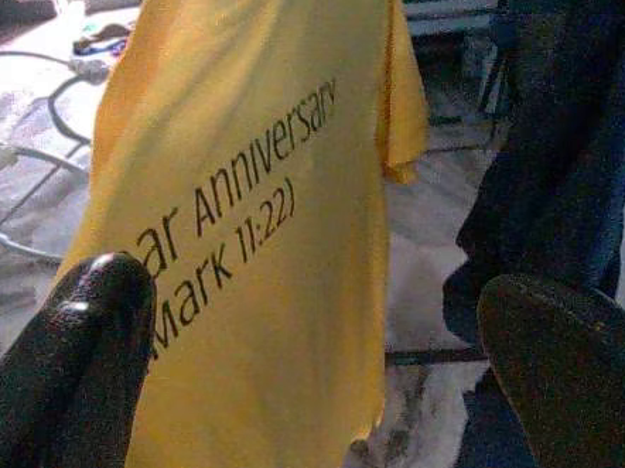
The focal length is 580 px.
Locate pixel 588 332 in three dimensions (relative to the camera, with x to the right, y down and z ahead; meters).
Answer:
(0.036, 0.013, 0.076)

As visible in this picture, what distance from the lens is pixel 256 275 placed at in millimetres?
336

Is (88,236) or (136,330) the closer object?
(136,330)

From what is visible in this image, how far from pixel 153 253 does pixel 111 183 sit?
3.9cm

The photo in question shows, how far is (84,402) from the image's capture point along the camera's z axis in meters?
0.065

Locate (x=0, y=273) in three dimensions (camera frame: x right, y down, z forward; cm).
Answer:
(-67.9, 8.6, 121.1)

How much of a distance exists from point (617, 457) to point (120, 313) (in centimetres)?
6.6

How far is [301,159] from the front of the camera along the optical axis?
0.365 metres

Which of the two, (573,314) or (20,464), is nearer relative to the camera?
(20,464)

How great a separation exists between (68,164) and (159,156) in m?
0.994

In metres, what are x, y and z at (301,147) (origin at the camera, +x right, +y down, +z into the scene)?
(-0.007, -0.054, 0.363)

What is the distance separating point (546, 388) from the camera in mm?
85

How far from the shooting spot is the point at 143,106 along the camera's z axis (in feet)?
0.774

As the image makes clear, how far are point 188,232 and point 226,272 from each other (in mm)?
44

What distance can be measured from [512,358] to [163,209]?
0.624ft

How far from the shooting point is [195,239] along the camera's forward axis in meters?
0.278

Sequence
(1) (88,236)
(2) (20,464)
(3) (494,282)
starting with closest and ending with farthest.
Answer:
(2) (20,464) → (3) (494,282) → (1) (88,236)

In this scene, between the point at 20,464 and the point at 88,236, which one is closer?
the point at 20,464

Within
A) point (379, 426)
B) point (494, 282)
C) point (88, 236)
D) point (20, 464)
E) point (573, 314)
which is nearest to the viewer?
point (20, 464)

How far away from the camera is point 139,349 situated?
0.088m

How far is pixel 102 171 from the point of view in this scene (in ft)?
0.762

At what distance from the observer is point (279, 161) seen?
1.111ft
